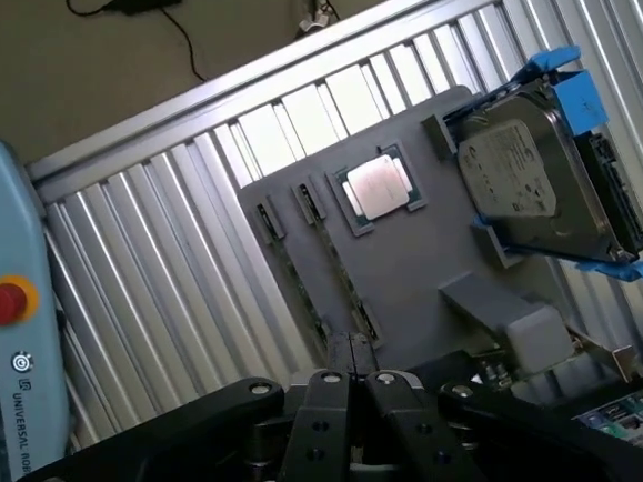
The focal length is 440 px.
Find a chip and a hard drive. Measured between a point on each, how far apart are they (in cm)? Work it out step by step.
Chip: pixel (378, 186), depth ≈ 34.0 cm
Hard drive: pixel (535, 187), depth ≈ 24.8 cm
Gap in the image plane ≈ 7.7 cm
Depth gap = 34.0 - 24.8 = 9.2 cm
Total distance = √(gap in the image plane² + depth gap²) = √(7.7² + 9.2²) = 12.0 cm
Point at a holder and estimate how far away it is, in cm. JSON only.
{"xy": [402, 271], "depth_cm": 35.5}
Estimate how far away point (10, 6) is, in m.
1.210
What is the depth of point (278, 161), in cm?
36.0
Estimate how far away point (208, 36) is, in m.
1.197
